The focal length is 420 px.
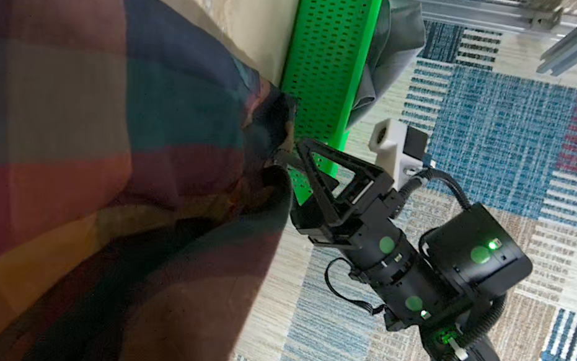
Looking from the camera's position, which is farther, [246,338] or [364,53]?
[246,338]

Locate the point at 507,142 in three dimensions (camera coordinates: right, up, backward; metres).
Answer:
(0.366, 0.062, -0.825)

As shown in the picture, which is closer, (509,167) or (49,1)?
(49,1)

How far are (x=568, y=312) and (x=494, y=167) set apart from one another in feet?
0.81

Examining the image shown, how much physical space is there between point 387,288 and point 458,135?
18.85 inches

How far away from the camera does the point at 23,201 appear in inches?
4.88

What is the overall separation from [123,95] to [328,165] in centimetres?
32.5

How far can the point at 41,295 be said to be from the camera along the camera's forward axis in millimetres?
151

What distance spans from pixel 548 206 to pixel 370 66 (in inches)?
17.93

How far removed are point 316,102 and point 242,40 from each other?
0.20m

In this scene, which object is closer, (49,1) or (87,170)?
(49,1)

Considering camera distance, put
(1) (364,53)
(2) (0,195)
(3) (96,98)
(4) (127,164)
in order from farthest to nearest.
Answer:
(1) (364,53) → (4) (127,164) → (3) (96,98) → (2) (0,195)

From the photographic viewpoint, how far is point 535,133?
2.692 feet

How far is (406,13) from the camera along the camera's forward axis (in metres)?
0.53

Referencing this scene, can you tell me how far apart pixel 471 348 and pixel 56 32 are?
0.42 meters

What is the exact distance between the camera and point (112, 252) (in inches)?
7.46

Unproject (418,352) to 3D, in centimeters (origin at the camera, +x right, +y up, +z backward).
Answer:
(22.3, -29.5, -82.7)

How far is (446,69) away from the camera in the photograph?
0.84 meters

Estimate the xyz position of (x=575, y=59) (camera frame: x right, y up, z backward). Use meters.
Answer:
(0.404, 0.165, -0.718)

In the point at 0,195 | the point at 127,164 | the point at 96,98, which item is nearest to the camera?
the point at 0,195

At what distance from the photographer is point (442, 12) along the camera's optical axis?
0.83 metres

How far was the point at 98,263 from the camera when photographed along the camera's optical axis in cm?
18.1

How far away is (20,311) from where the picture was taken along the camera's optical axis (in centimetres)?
14.2
